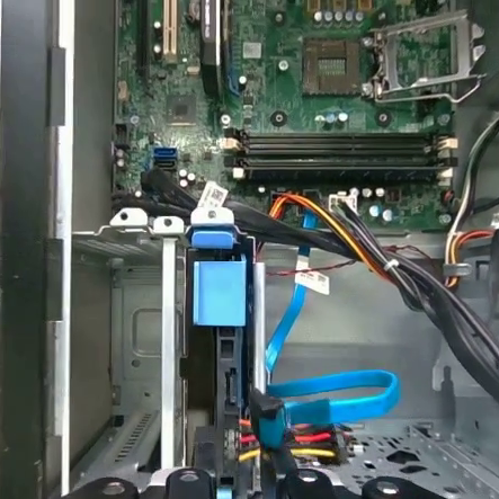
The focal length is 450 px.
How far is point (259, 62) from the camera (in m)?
0.327
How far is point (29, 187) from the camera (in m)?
0.169
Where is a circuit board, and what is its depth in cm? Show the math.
Location: (302, 62)
Edge pixels: (116, 116), (452, 116)
Apparent span = 452 − 116 = 336 px
Physical span ≈ 24.2 cm
Depth = focal length × physical span / apparent span = 450 × 24.2 / 336 = 32.4 cm
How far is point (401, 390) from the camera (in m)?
0.334
